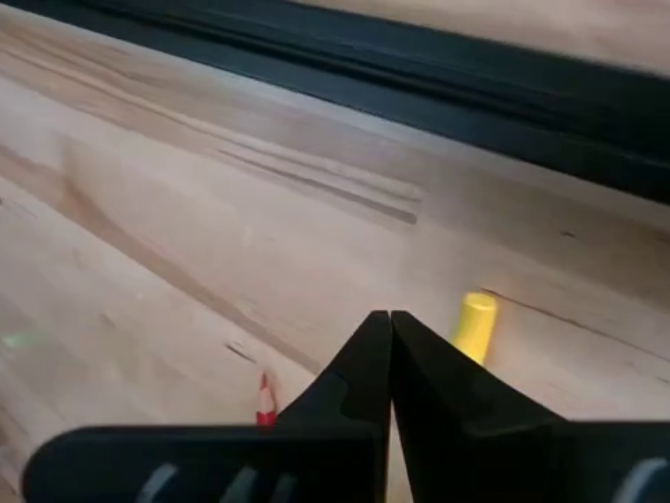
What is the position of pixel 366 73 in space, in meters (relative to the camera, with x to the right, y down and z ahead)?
(0.009, -0.049, 0.124)

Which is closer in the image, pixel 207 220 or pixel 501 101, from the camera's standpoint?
pixel 501 101

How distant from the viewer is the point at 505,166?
0.11 meters

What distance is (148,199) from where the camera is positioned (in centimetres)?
19.5

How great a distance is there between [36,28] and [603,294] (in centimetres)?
25.1

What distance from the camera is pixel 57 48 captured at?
0.668ft

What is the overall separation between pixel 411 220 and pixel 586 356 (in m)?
0.06

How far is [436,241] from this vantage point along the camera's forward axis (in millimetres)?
126

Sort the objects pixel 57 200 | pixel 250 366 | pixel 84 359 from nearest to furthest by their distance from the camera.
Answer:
pixel 250 366, pixel 57 200, pixel 84 359

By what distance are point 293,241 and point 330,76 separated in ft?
0.18

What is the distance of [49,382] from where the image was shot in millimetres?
306

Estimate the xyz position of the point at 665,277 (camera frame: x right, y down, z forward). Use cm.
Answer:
(7.3, 0.6, 9.7)

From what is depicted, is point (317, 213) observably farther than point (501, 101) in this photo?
Yes

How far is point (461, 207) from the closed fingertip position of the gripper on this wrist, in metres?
0.04

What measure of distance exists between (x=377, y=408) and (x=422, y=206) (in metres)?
0.07

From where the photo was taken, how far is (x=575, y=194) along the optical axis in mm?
103

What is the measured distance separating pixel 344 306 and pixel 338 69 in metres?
0.07

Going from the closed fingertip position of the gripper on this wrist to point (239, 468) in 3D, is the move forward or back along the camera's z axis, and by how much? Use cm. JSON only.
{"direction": "back", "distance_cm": 7.4}

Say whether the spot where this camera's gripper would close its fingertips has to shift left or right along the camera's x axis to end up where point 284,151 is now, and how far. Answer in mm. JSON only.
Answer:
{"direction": "left", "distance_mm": 31}

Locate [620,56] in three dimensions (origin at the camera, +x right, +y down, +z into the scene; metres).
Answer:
(0.060, -0.041, 0.092)

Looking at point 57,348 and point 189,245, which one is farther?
point 57,348

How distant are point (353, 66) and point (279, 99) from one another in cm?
2.9

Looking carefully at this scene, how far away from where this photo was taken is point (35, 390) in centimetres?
32.5

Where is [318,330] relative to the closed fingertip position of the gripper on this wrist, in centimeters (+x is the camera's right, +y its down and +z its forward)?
(-2.0, 0.9, 5.0)

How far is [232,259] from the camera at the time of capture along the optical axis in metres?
0.17

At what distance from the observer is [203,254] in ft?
0.60

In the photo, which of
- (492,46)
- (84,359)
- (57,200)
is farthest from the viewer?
(84,359)
